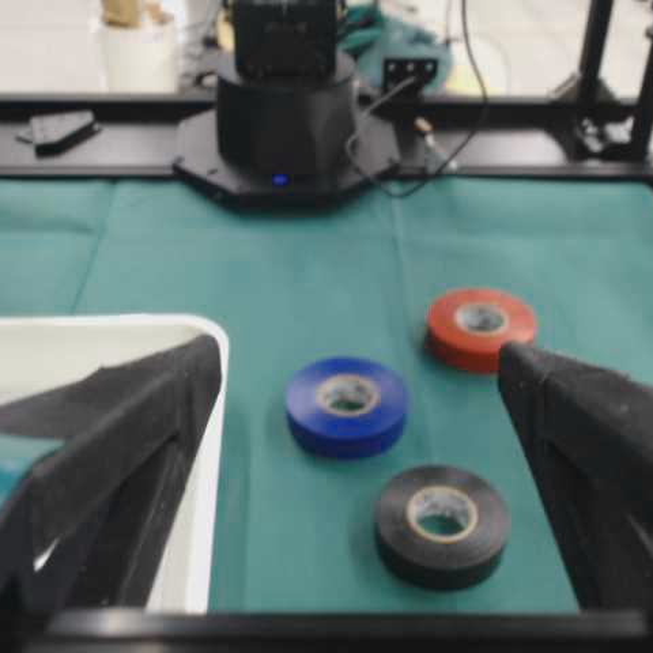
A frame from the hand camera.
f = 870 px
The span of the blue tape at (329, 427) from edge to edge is 0.071 meters.
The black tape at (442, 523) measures 0.069 meters across.
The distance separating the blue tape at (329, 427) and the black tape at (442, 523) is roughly 0.085 meters.
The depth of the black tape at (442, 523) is 0.473 meters.
